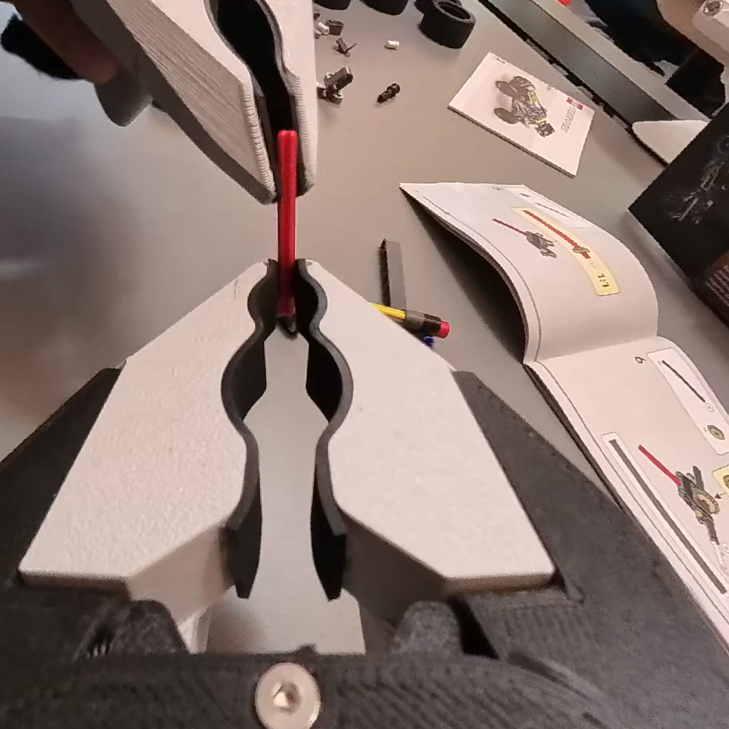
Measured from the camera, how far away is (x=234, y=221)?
0.249 metres

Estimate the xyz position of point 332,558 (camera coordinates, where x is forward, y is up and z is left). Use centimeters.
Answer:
(7.9, -2.6, 0.6)

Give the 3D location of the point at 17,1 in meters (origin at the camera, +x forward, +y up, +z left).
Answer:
(0.146, 0.112, 0.107)

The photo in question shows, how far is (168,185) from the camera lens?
0.798 feet

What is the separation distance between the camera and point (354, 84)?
372 mm

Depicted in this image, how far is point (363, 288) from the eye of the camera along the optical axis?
25.9cm

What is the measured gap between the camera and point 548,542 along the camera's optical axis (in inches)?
2.91

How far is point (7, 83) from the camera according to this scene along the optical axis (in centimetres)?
23.6

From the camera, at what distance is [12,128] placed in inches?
8.75

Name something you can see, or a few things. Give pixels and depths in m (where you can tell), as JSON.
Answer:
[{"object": "small red-black-blue assembly", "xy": [415, 323]}, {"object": "black axle", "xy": [394, 266], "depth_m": 0.266}, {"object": "thin red axle", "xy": [287, 220], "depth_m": 0.127}, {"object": "open instruction booklet", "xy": [626, 369], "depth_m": 0.297}]

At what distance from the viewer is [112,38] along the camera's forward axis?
10.9cm
